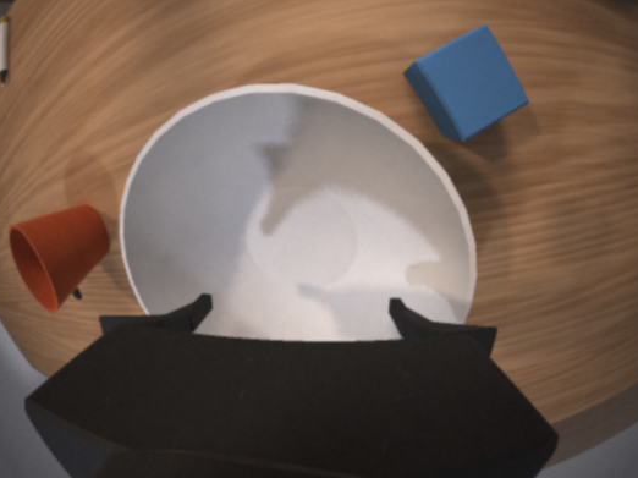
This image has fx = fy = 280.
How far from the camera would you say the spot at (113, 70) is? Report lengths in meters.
approximately 0.151m

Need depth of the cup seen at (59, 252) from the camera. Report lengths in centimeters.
approximately 15.4cm

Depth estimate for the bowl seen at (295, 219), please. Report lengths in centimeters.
approximately 17.8cm

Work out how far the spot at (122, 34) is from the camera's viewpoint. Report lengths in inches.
approximately 5.4in

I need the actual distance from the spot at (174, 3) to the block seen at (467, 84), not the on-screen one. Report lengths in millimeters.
approximately 191mm

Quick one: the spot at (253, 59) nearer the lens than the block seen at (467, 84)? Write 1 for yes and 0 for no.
0

